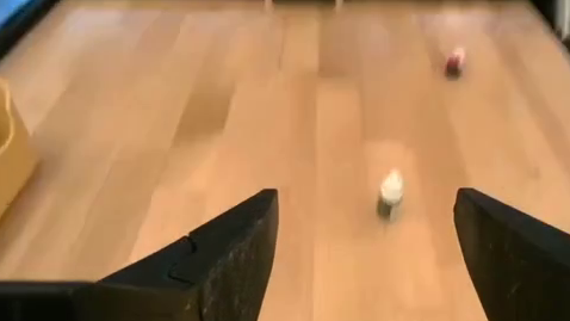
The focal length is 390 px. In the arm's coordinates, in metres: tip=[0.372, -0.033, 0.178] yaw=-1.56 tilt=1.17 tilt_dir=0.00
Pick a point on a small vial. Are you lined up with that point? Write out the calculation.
Small vial: pixel (391, 193)
Spot straight below the gripper: below the picture
Gap right in the picture ≈ 0.036 m
Gap up in the picture ≈ 0.123 m
Picture right, in the arm's axes = (cos(yaw), sin(yaw)) = (cos(-1.56), sin(-1.56)) = (0.011, -1.000)
Picture up, in the arm's axes = (-sin(yaw), cos(yaw)) = (1.000, 0.011)
Move = gap right * picture right + gap up * picture up = 0.036 * (0.011, -1.000) + 0.123 * (1.000, 0.011) = (0.123, -0.035) m
Goal = tip + move = (0.372, -0.033) + (0.123, -0.035) = (0.495, -0.068) m
Distance to move = sqrt(0.123^2 + (-0.035)^2) = 0.128 m
Lined up (within 0.02 m)? 0.128 >= 0.02, so no
